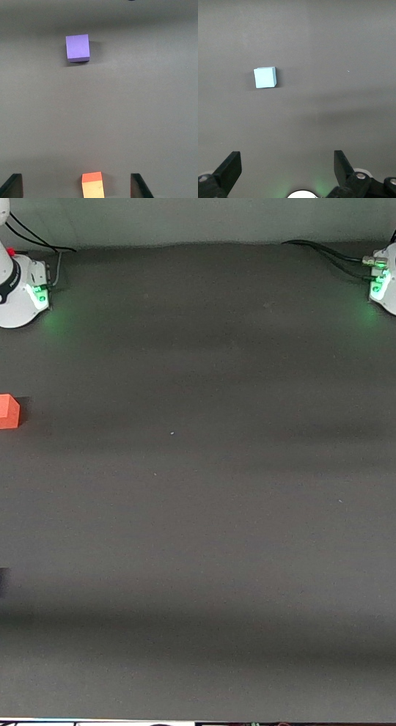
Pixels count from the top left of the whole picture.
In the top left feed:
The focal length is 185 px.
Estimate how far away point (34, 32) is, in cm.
55.4
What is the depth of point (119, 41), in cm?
55.3
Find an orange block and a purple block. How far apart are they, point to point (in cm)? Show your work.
Orange block: at (93, 187), depth ≈ 54.4 cm
Purple block: at (77, 47), depth ≈ 50.4 cm
Gap across the image ≈ 40.1 cm
Depth gap = 54.4 − 50.4 = 4.0 cm
Total distance = √(gap across the image² + depth gap²) = √(40.1² + 4.0²) = 40.3 cm
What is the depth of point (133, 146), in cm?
58.7
